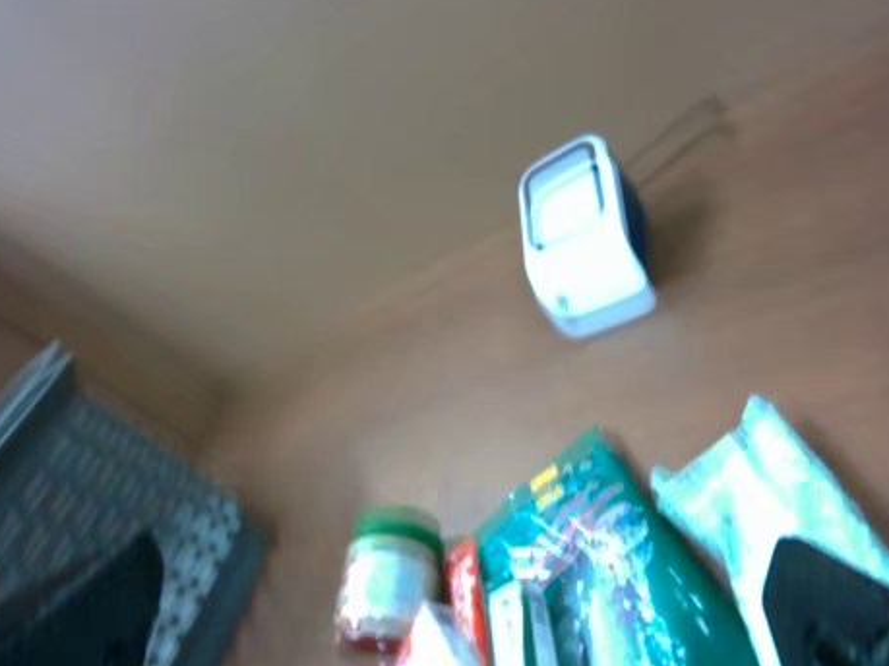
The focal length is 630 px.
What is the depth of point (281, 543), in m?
0.658
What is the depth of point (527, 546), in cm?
40.4
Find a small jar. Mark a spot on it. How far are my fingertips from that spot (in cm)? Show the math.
Where the fingertips would meet: pixel (461, 563), depth: about 9.5 cm
Small jar: pixel (394, 575), depth: about 42.0 cm
Forward = object depth - fingertip depth = 42.0 - 9.5 = 32.5 cm
Right of the fingertips: about -4.6 cm
Down from the fingertips: about 12.8 cm
Distance = sqrt(forward^2 + right^2 + down^2) = sqrt(32.5^2 + (-4.6)^2 + 12.8^2) = 35.2 cm
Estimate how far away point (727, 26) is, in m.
0.509
